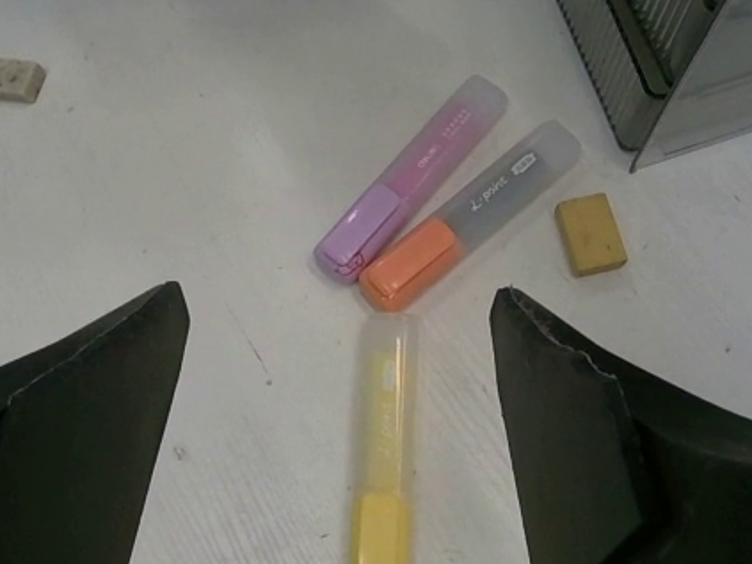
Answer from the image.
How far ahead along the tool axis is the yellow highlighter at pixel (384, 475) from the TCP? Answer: 1.6cm.
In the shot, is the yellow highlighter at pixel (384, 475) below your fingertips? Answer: Yes.
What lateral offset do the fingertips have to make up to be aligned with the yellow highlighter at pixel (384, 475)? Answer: Right: 1.3cm.
